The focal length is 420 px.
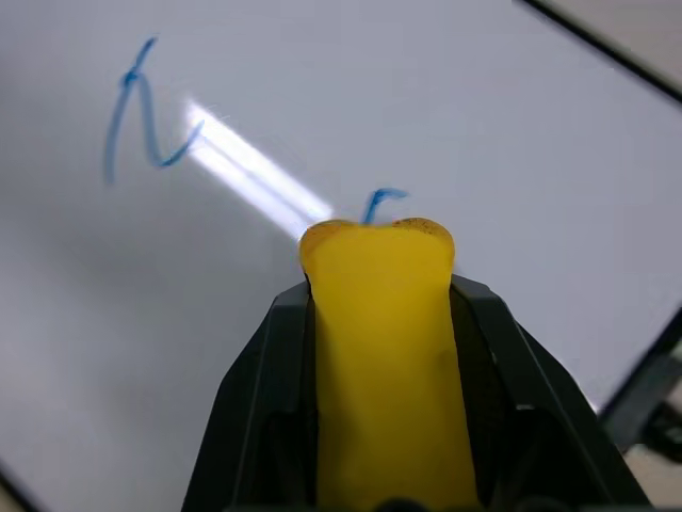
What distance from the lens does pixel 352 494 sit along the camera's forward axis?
0.071 metres

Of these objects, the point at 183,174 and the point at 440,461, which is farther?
the point at 183,174

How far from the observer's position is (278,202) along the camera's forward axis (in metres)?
0.129

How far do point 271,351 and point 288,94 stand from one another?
93mm

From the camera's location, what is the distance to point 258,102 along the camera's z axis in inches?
5.27

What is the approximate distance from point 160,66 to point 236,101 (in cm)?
2.9

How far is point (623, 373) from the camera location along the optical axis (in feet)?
0.349

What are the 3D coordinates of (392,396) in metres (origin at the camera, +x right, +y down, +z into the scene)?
(0.010, 0.026, 0.077)

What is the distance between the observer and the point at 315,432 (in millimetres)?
71

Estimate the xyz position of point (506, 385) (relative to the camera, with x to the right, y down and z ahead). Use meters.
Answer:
(0.025, 0.019, 0.062)

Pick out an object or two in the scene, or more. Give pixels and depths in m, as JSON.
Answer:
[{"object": "small yellow block eraser", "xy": [379, 352], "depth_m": 0.080}]

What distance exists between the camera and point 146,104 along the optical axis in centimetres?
13.6

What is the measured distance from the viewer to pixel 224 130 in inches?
5.25

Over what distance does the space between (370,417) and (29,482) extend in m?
0.109

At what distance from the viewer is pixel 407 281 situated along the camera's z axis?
3.48 inches

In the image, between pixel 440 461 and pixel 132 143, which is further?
pixel 132 143

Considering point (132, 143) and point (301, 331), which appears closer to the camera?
point (301, 331)

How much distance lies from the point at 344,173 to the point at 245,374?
0.077 metres
